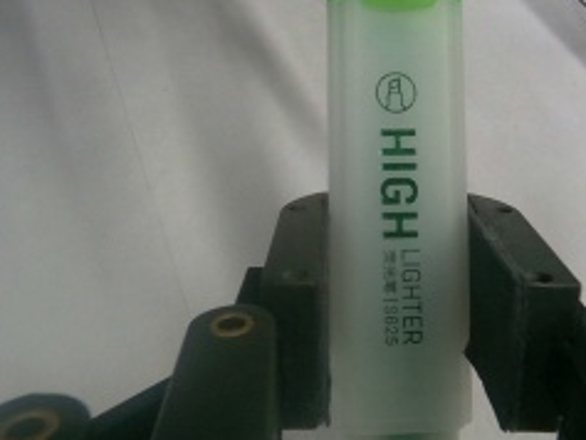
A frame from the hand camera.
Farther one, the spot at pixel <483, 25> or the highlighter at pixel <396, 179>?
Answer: Farther: the spot at pixel <483, 25>
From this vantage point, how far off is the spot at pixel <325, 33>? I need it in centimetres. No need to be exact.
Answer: Depth: 22 centimetres.
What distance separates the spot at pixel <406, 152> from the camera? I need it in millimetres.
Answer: Depth: 82 millimetres.
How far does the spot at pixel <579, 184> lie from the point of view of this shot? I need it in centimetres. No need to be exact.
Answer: Depth: 18 centimetres.
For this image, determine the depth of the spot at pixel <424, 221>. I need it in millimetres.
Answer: 80 millimetres.
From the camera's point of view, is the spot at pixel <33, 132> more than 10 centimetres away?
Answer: yes
